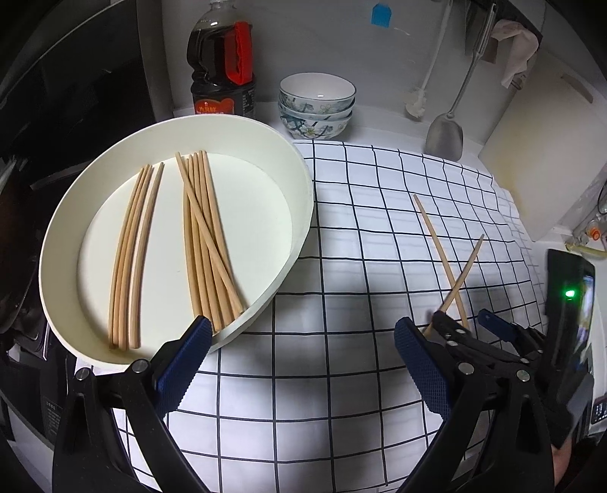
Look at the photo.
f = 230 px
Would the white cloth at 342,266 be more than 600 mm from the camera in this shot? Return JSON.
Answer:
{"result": false}
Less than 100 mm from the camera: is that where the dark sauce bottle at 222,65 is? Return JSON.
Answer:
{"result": false}
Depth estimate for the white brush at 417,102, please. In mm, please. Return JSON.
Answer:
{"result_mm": 346}
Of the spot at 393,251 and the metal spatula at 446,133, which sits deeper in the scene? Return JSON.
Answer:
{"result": "metal spatula at 446,133"}
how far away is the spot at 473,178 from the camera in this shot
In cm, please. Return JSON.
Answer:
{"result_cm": 34.5}
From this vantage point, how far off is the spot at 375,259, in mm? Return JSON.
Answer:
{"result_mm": 248}
